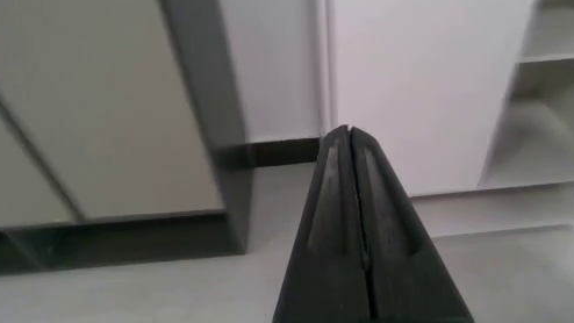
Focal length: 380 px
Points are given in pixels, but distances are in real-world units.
- Distance from the spot at pixel column 100, row 87 to the spot at pixel column 567, row 163?
- As the crow flies, the spot at pixel column 567, row 163 to the spot at pixel column 100, row 87 is 0.743 m.
- Distance from the spot at pixel column 81, row 48 to the spot at pixel column 124, row 22?
- As the crow flies, the spot at pixel column 124, row 22 to the spot at pixel column 81, row 48 is 0.064 m.
- Distance from the spot at pixel column 483, row 166 to the spot at pixel column 127, row 309?
- As the crow flies, the spot at pixel column 127, row 309 to the spot at pixel column 483, row 166 is 0.641 m.
- Please report the distance between the lens and the spot at pixel column 124, row 22.
- The camera depth at the spot at pixel column 124, row 22 is 0.436 m.
